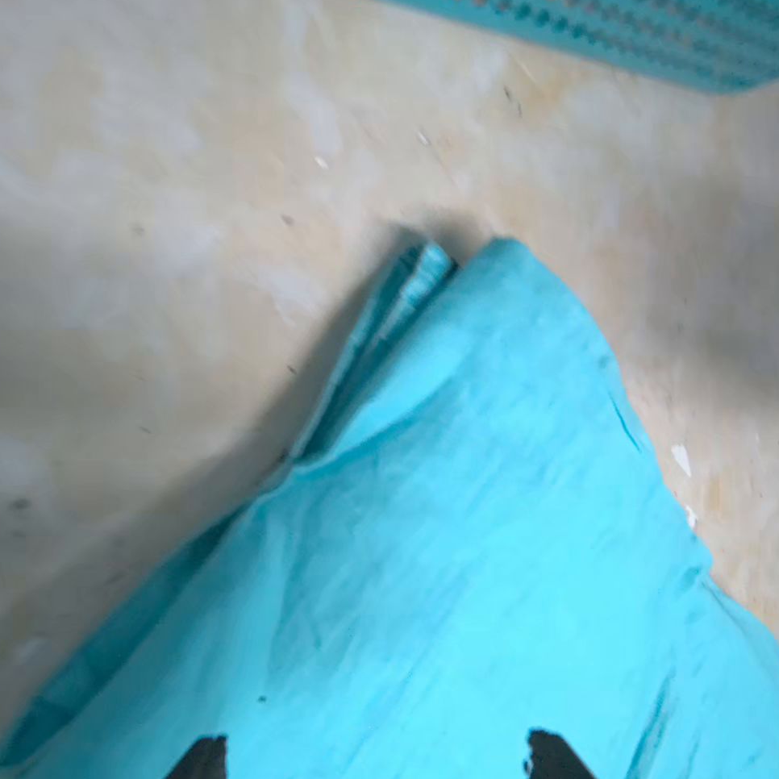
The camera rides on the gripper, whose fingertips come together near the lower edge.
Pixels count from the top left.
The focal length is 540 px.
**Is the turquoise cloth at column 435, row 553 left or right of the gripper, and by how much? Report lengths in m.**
right: 0.011 m

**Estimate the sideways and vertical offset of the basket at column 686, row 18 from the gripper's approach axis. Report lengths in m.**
right: 0.117 m, then up: 0.136 m

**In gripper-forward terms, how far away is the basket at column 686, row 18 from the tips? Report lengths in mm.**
206 mm

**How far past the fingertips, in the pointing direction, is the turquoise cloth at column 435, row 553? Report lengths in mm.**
63 mm

